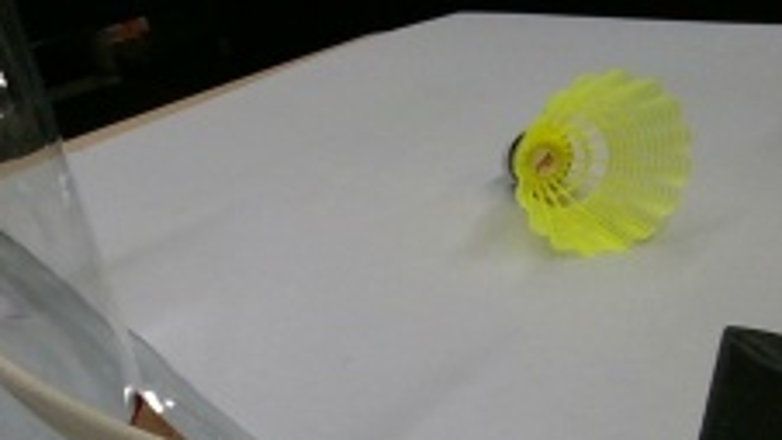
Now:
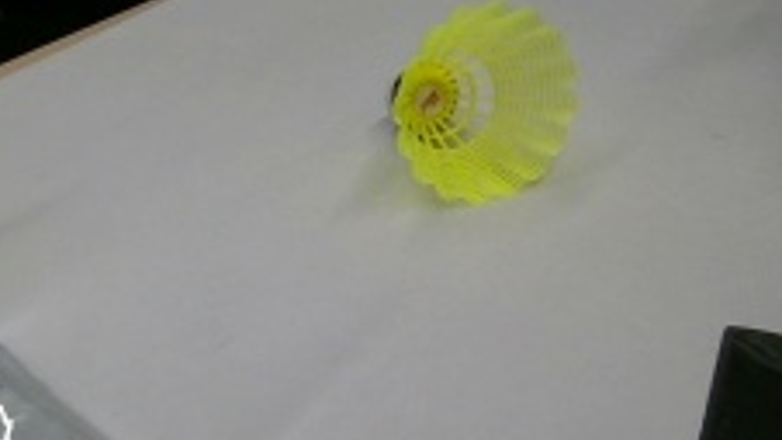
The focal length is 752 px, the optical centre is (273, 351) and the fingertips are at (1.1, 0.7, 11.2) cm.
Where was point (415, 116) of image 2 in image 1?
[531, 176]
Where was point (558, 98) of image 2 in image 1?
[672, 164]
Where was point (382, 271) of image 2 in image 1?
[496, 309]
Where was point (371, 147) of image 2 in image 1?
[488, 201]
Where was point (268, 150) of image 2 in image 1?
[390, 198]
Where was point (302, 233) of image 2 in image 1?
[422, 271]
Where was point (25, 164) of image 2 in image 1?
[168, 197]
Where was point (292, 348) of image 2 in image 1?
[412, 367]
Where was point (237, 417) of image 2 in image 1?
[362, 420]
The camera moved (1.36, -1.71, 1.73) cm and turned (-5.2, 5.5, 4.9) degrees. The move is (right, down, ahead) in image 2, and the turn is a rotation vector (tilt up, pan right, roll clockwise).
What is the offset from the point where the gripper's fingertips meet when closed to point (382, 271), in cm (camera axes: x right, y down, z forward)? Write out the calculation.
Match in image 1: (496, 309)
Lens distortion: small
Corrected for the turn = (496, 309) rotated by (5.2, -5.5, -4.9) degrees = (414, 226)
Shift in y = 226 - 271 = -45 px
Pixels from centre = 226 - 351 = -125 px
Depth = (focal length * move down - pixels from centre * move ahead) / shift = (752 * (-1.71) - (-125) * 1.73) / (-45) = (-1285.92 - (-216.25)) / (-45) = -1069.67 / (-45) = 23.8 cm
Right of the camera = (x - centre x) * depth / focal length = (382 - 273) * 23.8 / 752 = 3.4 cm
Down from the camera = (y - centre y) * depth / focal length = (271 - 351) * 23.8 / 752 = -2.5 cm
Offset = (right, down, depth) - fingertips = (3.4, -2.5, 23.8) - (1.1, 0.7, 11.2) = (2.3, -3.2, 12.6) cm
If I closed now, would that point be between the fingertips? no
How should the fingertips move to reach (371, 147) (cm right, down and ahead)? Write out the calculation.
Match in image 1: (488, 201)
Lens distortion: small
Corrected for the turn = (488, 201) rotated by (5.2, -5.5, -4.9) degrees = (399, 118)
Shift in y = 118 - 147 = -29 px
Pixels from centre = 118 - 351 = -233 px
Depth = (focal length * move down - pixels from centre * move ahead) / shift = (752 * (-1.71) - (-233) * 1.73) / (-29) = (-1285.92 - (-403.09)) / (-29) = -882.83 / (-29) = 30.4 cm
Right of the camera = (x - centre x) * depth / focal length = (371 - 273) * 30.4 / 752 = 4.0 cm
Down from the camera = (y - centre y) * depth / focal length = (147 - 351) * 30.4 / 752 = -8.2 cm
Offset = (right, down, depth) - fingertips = (4.0, -8.2, 30.4) - (1.1, 0.7, 11.2) = (2.9, -8.9, 19.2) cm
If I closed now, would that point be between the fingertips? no
